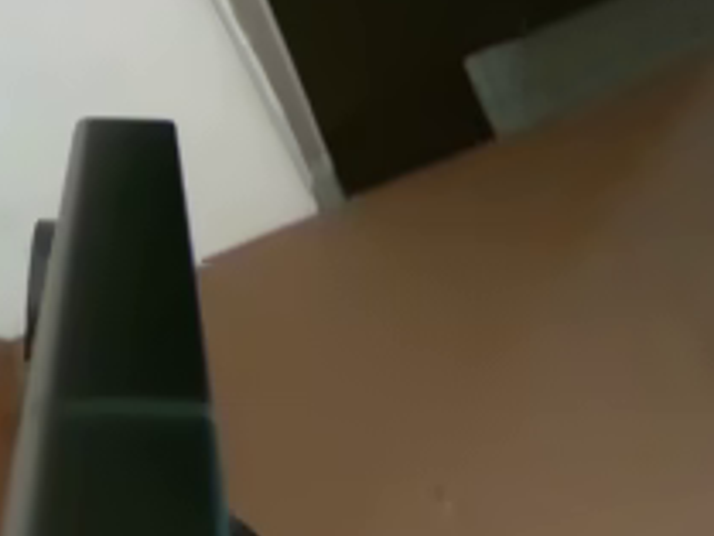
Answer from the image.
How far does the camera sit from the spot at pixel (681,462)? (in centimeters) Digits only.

105.4

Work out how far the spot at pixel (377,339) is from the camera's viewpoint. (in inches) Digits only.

43.3

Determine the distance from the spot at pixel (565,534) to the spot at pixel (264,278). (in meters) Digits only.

0.359

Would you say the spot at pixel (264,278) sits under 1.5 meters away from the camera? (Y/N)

Y

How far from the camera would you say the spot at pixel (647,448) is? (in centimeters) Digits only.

105.9

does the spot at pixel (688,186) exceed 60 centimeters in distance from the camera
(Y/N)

Y

